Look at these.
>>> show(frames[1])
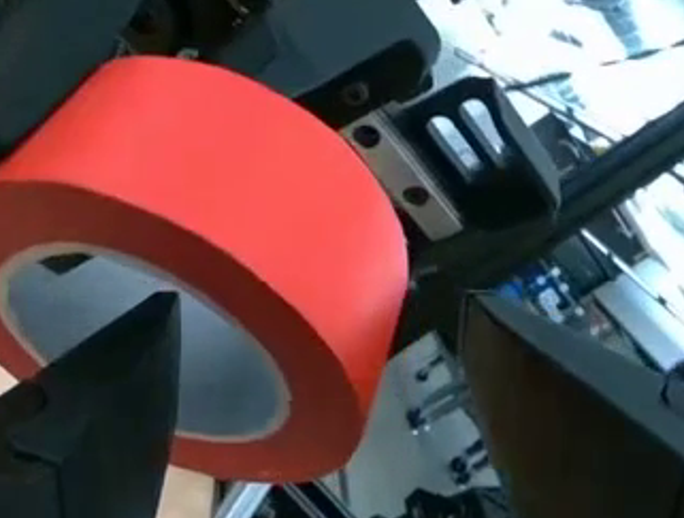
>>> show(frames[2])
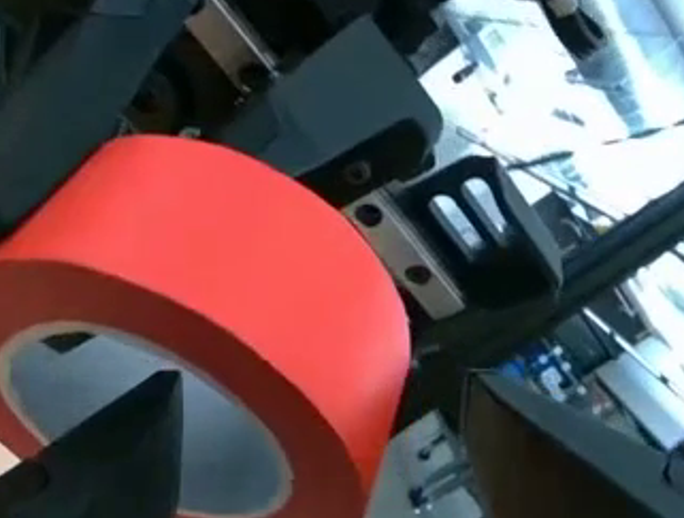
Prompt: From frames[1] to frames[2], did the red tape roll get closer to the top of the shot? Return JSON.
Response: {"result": "no"}

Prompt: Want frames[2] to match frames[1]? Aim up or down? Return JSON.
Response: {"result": "down"}

